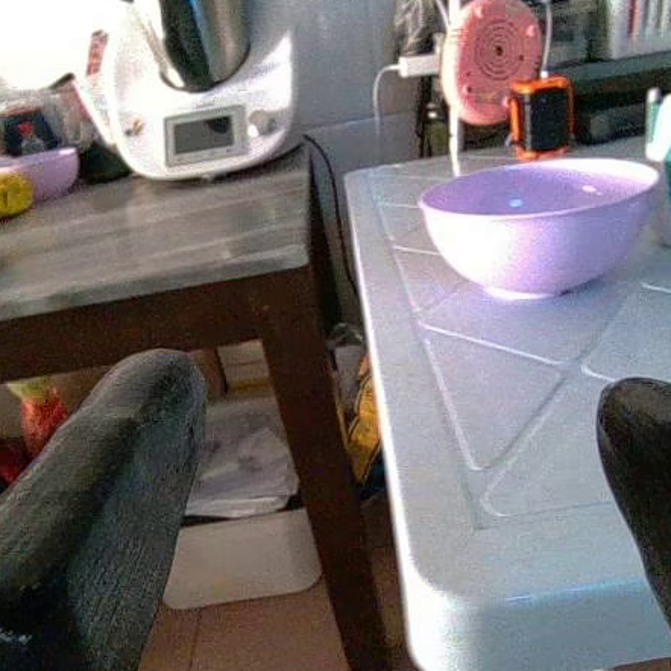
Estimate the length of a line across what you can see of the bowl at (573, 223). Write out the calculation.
True size ~ 11.9 cm
Opposite edges: (434, 243), (649, 213)
Apparent size = sqrt((649 - 434)**2 + (243 - 213)**2) = 217 px
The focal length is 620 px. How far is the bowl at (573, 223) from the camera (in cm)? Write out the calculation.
Distance = focal length * true size / apparent size = 620 * 11.9 / 217 = 34.0 cm
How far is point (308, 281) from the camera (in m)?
0.573
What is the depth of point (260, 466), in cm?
99.2
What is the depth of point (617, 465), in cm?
9.5
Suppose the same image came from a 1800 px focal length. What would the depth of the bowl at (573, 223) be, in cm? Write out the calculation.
Distance = focal length * true size / apparent size = 1800 * 11.9 / 217 = 98.7 cm
